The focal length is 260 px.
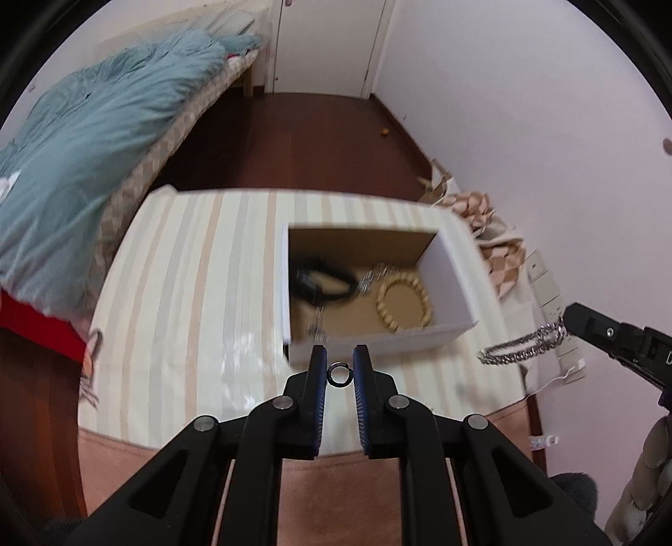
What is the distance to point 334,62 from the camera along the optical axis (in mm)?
1559

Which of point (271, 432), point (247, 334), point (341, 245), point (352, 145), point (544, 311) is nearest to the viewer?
point (271, 432)

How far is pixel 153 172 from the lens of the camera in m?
0.420

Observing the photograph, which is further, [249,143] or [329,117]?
[329,117]

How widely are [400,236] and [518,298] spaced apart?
0.674 meters

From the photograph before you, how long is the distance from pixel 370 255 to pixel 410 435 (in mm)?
251

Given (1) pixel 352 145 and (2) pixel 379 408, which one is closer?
(2) pixel 379 408

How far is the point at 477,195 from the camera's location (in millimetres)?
727

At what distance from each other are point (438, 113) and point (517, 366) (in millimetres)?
1322

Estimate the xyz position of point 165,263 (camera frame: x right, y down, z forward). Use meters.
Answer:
(-0.220, -0.028, 0.276)

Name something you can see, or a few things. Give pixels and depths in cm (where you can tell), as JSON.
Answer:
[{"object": "silver chain", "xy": [523, 347]}, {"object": "white door", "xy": [328, 42]}, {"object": "gold bead bracelet", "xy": [404, 303]}, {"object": "striped cloth", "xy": [189, 303], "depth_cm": 25.7}, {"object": "small dark ring", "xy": [338, 375]}, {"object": "open cardboard box", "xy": [450, 269], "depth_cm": 26.3}]

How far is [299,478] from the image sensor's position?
0.616 ft

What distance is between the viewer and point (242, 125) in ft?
4.347

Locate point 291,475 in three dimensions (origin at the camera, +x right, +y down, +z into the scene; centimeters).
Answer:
(-4.3, 17.5, 18.8)

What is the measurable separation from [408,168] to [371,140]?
0.330 metres

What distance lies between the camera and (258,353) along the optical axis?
0.805 feet

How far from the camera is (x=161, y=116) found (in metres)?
0.379

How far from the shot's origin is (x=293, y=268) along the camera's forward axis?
0.945 ft
